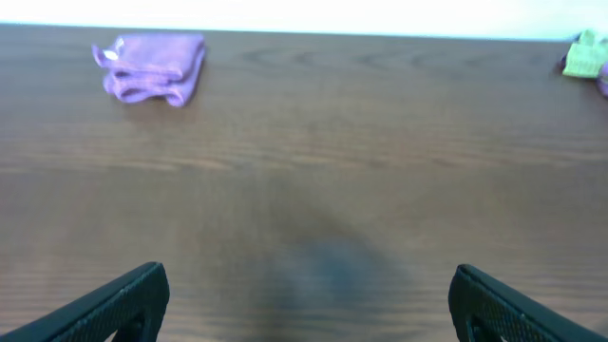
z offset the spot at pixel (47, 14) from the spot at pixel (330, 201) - 0.223 m.
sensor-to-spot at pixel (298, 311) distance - 0.255 m.
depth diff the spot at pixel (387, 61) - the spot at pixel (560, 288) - 0.255 m.
